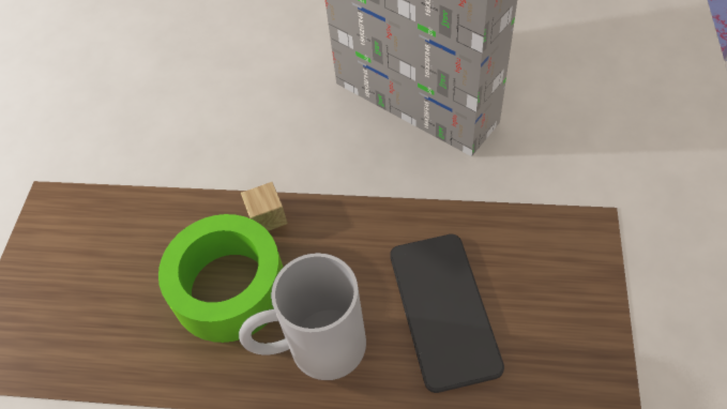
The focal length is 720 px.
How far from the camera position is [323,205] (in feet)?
2.495

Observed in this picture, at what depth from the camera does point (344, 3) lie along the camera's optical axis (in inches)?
28.74

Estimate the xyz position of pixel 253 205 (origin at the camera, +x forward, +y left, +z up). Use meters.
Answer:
(0.725, 0.111, 0.000)

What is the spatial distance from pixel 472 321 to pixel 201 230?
0.272m

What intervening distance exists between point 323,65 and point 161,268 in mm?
334

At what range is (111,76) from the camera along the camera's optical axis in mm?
886

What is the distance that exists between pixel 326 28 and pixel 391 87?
0.175 meters

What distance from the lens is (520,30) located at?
885mm

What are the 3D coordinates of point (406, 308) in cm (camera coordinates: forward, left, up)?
(68.1, -4.0, -9.8)

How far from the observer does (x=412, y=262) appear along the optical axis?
0.707 meters

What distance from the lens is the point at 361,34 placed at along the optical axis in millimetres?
750

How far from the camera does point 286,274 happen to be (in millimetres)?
602

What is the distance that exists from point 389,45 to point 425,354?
12.24 inches

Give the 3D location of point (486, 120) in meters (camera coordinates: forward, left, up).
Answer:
(0.763, -0.131, 0.090)

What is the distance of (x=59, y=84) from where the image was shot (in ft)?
2.902

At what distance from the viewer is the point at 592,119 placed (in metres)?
0.802
